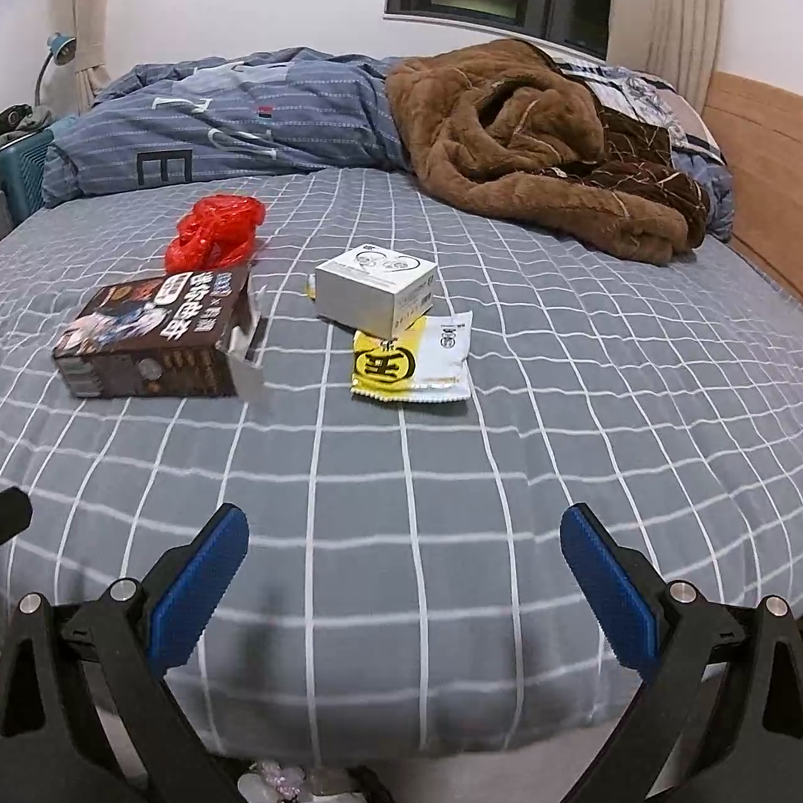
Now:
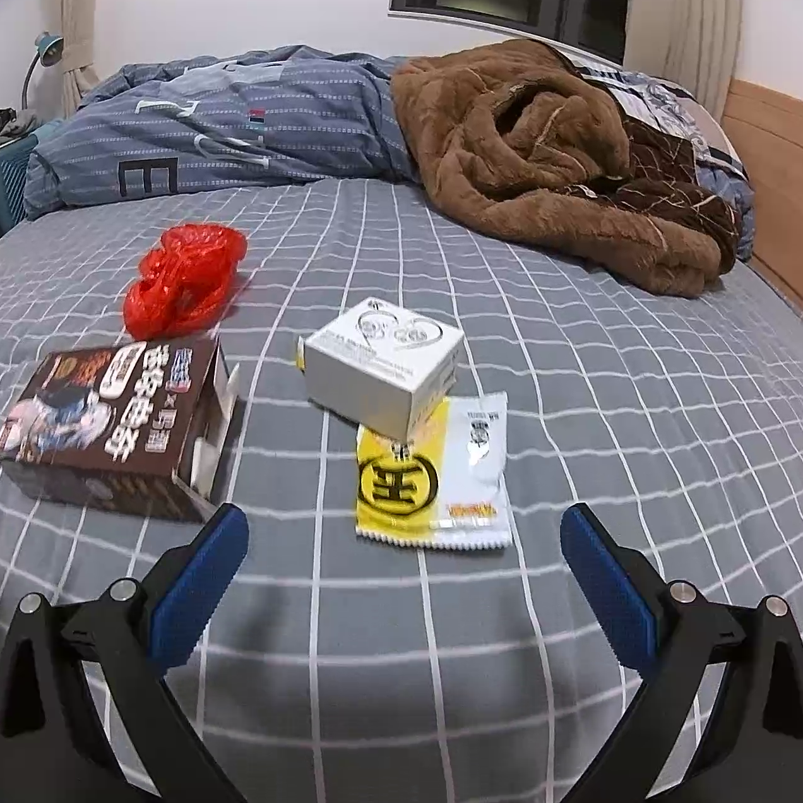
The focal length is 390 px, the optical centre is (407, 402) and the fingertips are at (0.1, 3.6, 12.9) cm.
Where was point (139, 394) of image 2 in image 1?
[189, 300]
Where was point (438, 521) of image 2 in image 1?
[414, 385]
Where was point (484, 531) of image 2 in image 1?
[449, 390]
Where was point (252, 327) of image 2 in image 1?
[270, 273]
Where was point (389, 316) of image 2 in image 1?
[380, 254]
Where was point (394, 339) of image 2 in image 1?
[383, 266]
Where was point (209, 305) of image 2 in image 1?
[236, 255]
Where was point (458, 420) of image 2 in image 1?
[433, 328]
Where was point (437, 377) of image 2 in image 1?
[415, 291]
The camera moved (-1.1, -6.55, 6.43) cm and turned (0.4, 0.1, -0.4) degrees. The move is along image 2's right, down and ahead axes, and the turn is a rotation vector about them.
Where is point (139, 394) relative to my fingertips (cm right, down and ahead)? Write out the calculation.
Same point in image 1: (189, 300)
Lens distortion: too large to triangulate
Depth ≈ 16.7 cm
Right of the camera ≈ -13.9 cm
Down from the camera ≈ -0.4 cm
From the fingertips = (right, down, depth) - fingertips = (-13.9, -0.4, 16.7) - (0.1, 3.6, 12.9) = (-14.0, -4.0, 3.8) cm
Would the fingertips close on that exact spot? no
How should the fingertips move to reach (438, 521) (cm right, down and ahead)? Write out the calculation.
Same point in image 1: (414, 385)
Lens distortion: small
With the camera's turn undone = (414, 385) rotated by (-0.4, -0.1, 0.4) degrees = (413, 388)
Parallax in y = 388 - 521 = -133 px
Pixels from centre = 388 - 402 = -14 px
Depth = (focal length * move down - pixels from centre * move ahead) / parallax = (390 * (-6.55) - (-14) * 6.43) / (-133) = (-2554.5 - (-90.02)) / (-133) = -2464.48 / (-133) = 18.5 cm
Right of the camera ≈ 1.5 cm
Down from the camera ≈ 5.8 cm
From the fingertips = (right, down, depth) - fingertips = (1.5, 5.8, 18.5) - (0.1, 3.6, 12.9) = (1.4, 2.2, 5.6) cm
Would the fingertips close on that exact spot? no
